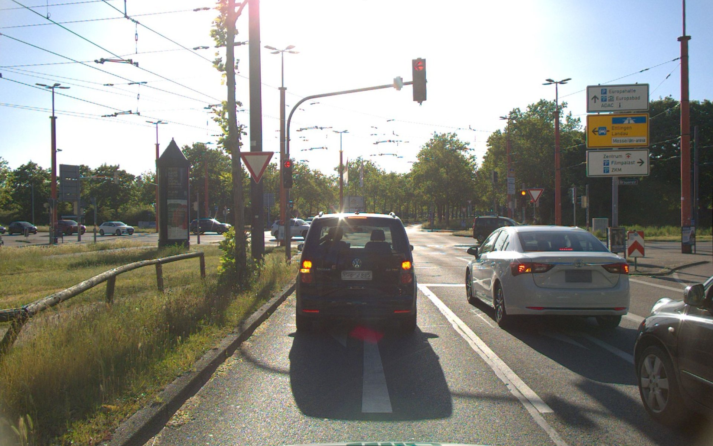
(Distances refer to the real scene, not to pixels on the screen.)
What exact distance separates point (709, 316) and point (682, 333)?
415mm

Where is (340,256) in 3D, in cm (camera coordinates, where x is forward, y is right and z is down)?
(800, -29, 47)

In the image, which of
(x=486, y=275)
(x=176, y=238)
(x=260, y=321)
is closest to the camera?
(x=260, y=321)

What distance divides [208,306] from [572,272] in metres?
5.15

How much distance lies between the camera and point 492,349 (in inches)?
287

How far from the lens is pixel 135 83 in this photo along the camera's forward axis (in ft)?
71.0

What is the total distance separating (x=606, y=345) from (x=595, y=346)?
30 centimetres

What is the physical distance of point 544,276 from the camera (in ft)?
27.0

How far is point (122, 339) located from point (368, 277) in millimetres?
3117

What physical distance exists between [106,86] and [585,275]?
1956 centimetres

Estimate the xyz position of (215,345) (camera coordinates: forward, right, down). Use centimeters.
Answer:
(671, -165, 134)

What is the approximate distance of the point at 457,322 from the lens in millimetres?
9194

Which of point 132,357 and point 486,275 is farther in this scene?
point 486,275

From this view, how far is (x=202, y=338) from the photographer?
6913 millimetres

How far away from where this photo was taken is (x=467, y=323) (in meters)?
9.10

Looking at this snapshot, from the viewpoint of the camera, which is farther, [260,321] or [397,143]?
[397,143]

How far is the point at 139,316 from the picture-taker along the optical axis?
7761mm

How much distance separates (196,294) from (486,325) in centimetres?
464

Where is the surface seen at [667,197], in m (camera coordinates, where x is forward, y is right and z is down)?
(66.41, 33.85, -2.30)

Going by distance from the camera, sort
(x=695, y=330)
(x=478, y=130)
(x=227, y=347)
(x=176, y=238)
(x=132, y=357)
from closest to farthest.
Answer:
(x=695, y=330)
(x=132, y=357)
(x=227, y=347)
(x=176, y=238)
(x=478, y=130)

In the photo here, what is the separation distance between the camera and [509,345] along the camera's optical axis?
7.50 metres

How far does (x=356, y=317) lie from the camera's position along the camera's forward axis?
26.8ft

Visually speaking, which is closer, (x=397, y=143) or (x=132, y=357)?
(x=132, y=357)
